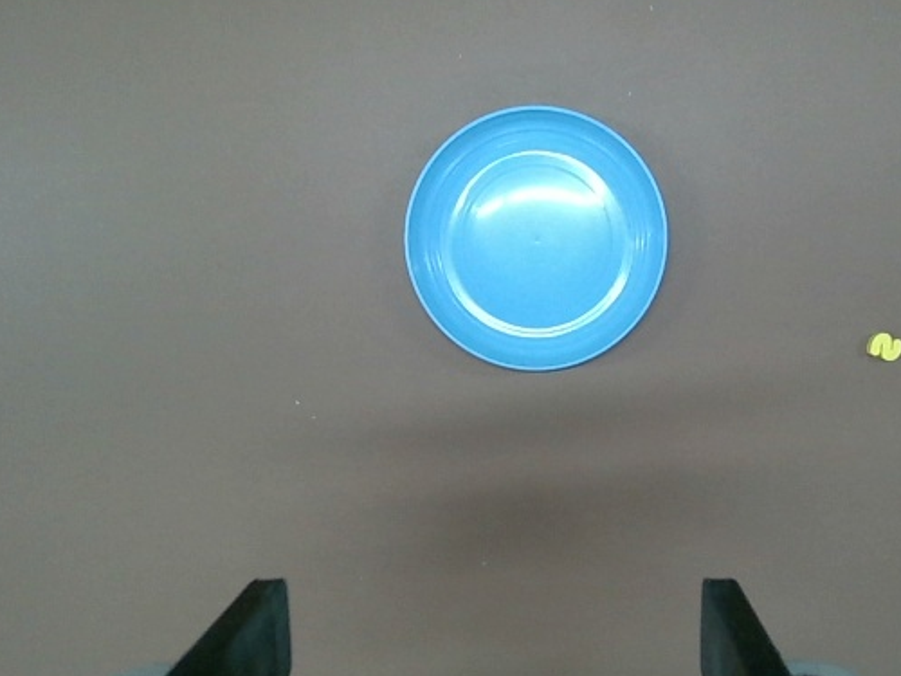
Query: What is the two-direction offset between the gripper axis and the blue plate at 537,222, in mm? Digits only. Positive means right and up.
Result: 7, 112
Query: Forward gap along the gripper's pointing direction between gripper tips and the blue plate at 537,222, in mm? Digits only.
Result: 387
